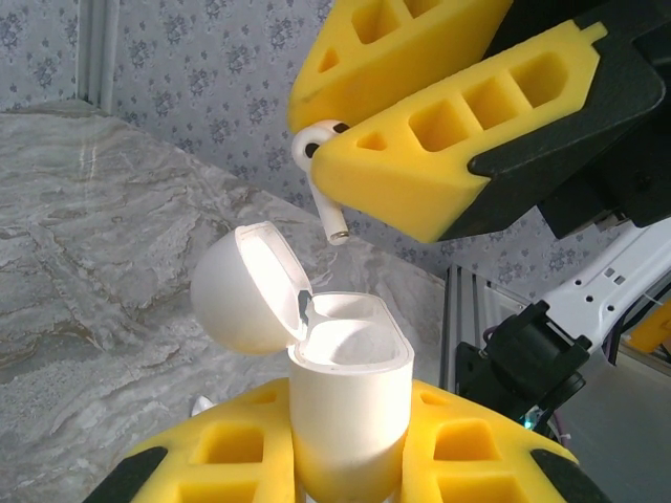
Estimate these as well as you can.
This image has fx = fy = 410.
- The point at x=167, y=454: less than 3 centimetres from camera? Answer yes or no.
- no
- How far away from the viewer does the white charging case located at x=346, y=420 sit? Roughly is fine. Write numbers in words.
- six centimetres
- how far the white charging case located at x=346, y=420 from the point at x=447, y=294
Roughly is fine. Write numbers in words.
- sixty-three centimetres
